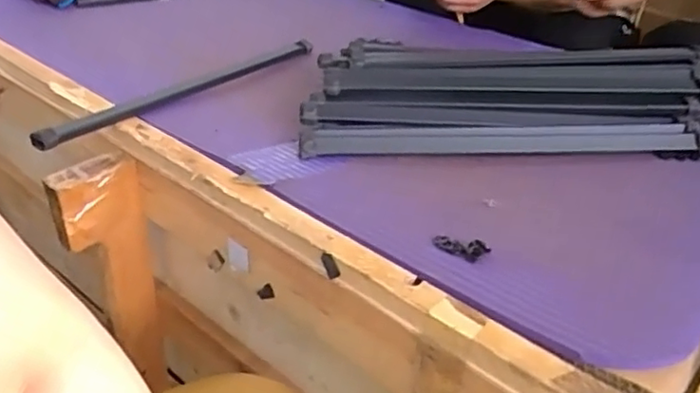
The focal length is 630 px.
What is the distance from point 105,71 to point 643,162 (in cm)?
83.3

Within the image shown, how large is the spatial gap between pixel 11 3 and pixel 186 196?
2.160 ft

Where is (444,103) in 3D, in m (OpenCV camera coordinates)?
(0.106, -0.105, 0.723)

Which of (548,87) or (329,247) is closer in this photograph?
(329,247)

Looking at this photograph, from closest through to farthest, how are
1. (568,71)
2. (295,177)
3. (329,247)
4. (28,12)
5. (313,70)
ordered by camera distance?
(329,247), (295,177), (568,71), (313,70), (28,12)

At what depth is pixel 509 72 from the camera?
767 mm

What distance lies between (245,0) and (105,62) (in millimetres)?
295

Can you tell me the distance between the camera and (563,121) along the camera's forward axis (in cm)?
73.0

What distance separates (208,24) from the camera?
44.57 inches

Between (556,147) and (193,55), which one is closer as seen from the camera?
(556,147)

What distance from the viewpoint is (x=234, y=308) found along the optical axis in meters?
0.704

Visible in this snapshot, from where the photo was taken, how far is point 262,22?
4.006 feet

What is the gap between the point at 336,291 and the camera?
519mm

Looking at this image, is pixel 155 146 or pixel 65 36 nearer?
pixel 155 146

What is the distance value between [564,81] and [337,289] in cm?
41.7

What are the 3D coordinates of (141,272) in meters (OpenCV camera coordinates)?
(-0.271, 0.099, 0.812)

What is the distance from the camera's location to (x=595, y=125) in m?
0.733

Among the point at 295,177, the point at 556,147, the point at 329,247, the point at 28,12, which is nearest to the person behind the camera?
the point at 329,247

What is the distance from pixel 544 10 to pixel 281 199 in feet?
2.491

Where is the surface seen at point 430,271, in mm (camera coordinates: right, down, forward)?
(64, 60, 502)

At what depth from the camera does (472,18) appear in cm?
111.5

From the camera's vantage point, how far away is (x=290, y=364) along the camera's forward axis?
66.4cm

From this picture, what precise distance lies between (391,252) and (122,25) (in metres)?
0.771
